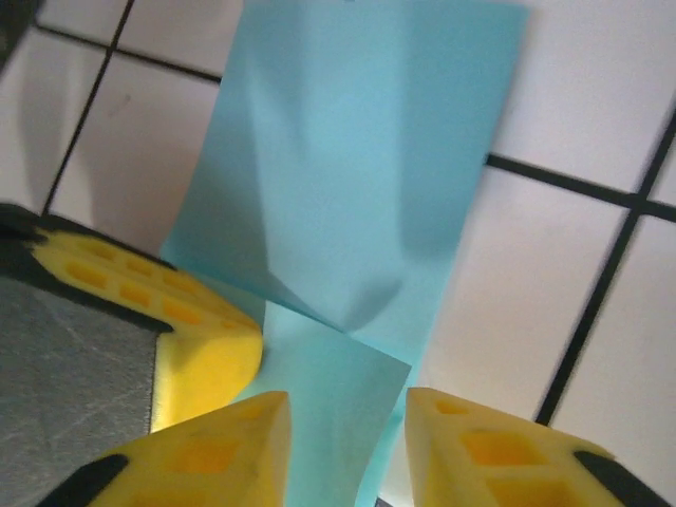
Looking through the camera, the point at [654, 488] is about 94 mm away.
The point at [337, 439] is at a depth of 120 mm.
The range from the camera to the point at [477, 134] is 117 mm.
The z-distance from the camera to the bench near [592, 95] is 108 mm.
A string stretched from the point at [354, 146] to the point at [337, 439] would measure 88 mm.
